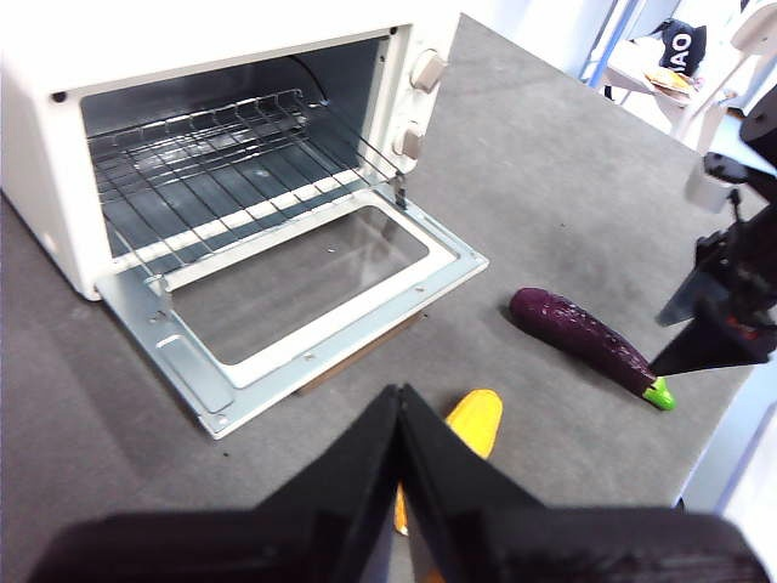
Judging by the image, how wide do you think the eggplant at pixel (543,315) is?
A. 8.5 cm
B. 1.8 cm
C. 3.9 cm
C
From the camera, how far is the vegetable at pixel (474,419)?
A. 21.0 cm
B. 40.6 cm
B
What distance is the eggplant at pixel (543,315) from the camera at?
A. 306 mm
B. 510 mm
B
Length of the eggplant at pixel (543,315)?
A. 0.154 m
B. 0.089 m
A
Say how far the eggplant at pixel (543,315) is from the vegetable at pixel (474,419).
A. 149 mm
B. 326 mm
A
